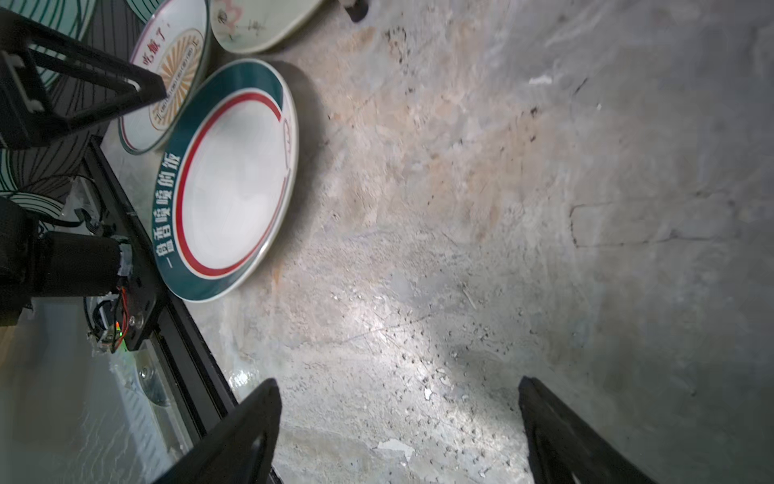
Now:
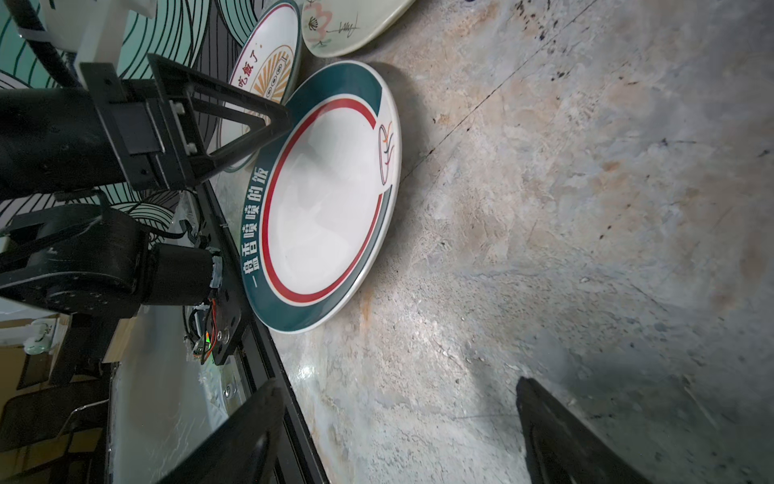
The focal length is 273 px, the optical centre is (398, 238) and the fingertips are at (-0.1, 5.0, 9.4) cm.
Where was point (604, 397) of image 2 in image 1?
[426, 305]
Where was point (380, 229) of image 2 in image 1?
[281, 205]
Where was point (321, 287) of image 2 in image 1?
[235, 260]
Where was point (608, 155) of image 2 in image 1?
[433, 149]
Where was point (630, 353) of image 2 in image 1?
[439, 275]
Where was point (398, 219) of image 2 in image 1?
[301, 198]
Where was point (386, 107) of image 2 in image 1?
[286, 103]
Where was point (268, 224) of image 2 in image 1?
[182, 209]
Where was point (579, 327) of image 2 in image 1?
[415, 263]
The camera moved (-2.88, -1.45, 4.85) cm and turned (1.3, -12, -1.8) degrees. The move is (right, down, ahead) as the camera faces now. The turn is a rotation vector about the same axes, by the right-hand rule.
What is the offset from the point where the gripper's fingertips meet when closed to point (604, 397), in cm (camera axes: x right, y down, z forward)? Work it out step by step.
Match in image 1: (426, 305)
Lens distortion: small
With the camera's turn undone = (426, 305) rotated by (-1.3, 12, 1.8) degrees = (484, 317)
Disparity in x = 484 - 604 = -120 px
Pixels from centre = 484 - 398 = 86 px
Depth = (focal length * move right - pixels from centre * move ahead) / disparity = (273 * (-2.88) - 86 * 4.85) / (-120) = (-786.24 - 417.1) / (-120) = -1203.34 / (-120) = 10.0 cm
Right of the camera ~ 7.6 cm
Down from the camera ~ 5.5 cm
Offset = (right, down, depth) - fingertips = (7.6, 5.5, 10.0) - (-0.1, 5.0, 9.4) = (7.7, 0.5, 0.6) cm
Between the fingers? no
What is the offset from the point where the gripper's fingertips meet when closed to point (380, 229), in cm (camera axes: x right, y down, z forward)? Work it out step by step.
Match in image 1: (281, 205)
Lens distortion: small
With the camera's turn undone = (281, 205) rotated by (-1.3, 12, 1.8) degrees = (345, 211)
Disparity in x = 345 - 380 = -35 px
Pixels from centre = 345 - 398 = -53 px
Depth = (focal length * move right - pixels from centre * move ahead) / disparity = (273 * (-2.88) - (-53) * 4.85) / (-35) = (-786.24 - (-257.05)) / (-35) = -529.19 / (-35) = 15.1 cm
Right of the camera = (x - centre x) * depth / focal length = (380 - 398) * 15.1 / 273 = -1.0 cm
Down from the camera = (y - centre y) * depth / focal length = (229 - 238) * 15.1 / 273 = -0.5 cm
Offset = (right, down, depth) - fingertips = (-1.0, -0.5, 15.1) - (-0.1, 5.0, 9.4) = (-0.9, -5.5, 5.7) cm
Between the fingers? no
